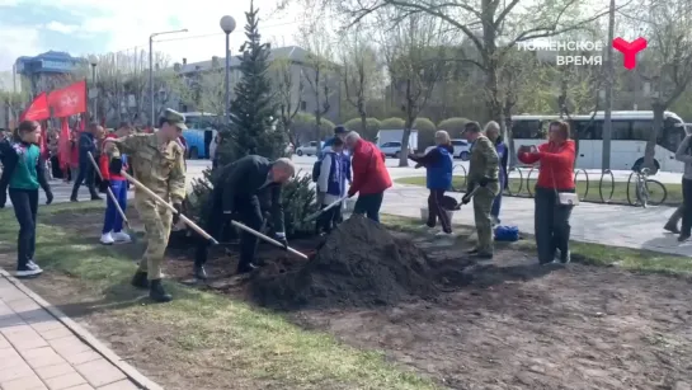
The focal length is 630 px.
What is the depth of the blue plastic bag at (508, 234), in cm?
1014.8
